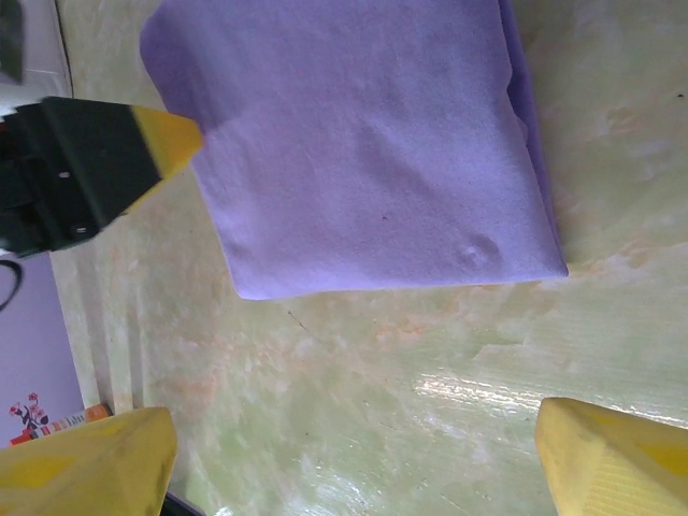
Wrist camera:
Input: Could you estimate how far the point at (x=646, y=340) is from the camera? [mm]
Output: 157 millimetres.
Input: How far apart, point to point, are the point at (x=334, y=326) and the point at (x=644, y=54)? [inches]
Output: 7.8 inches.
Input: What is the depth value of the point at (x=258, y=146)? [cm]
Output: 23.4 centimetres.
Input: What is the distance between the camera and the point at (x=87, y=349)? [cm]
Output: 59.4 centimetres.
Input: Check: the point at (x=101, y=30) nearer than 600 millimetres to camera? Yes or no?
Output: Yes.
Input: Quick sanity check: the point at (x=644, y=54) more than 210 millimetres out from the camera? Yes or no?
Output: No.
